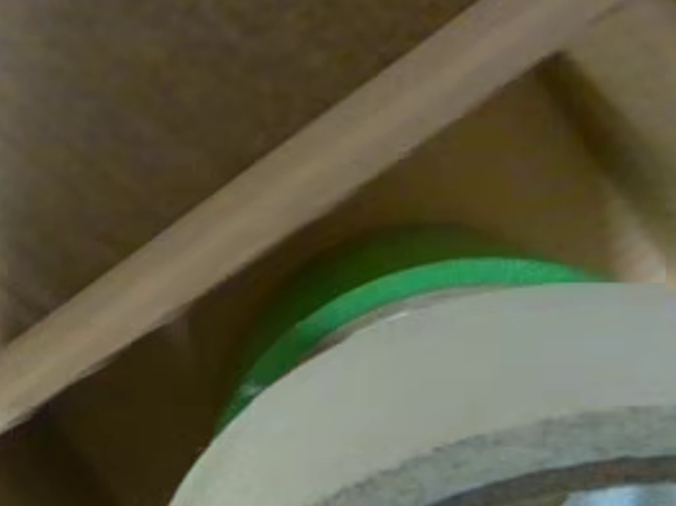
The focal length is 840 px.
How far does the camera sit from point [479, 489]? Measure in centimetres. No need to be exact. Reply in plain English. From where the picture was taken, point [479, 489] is about 7 cm away.
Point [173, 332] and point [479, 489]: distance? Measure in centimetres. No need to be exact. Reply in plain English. Taking depth into account, point [173, 332] and point [479, 489] are 13 cm apart.
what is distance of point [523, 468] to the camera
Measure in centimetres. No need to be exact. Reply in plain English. Point [523, 468] lies at roughly 7 cm from the camera.
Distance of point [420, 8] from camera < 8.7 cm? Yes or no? No.
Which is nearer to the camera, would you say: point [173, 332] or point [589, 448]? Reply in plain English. The nearer to the camera, of point [173, 332] and point [589, 448], is point [589, 448].
